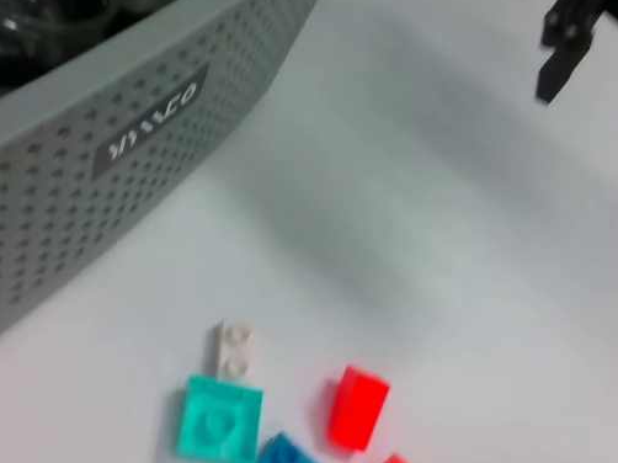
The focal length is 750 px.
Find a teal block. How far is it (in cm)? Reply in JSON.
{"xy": [219, 419], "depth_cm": 30.8}
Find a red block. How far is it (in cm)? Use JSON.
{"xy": [360, 408], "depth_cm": 32.2}
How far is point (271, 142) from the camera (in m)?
0.406
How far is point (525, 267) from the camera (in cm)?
41.9
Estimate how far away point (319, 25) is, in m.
0.471
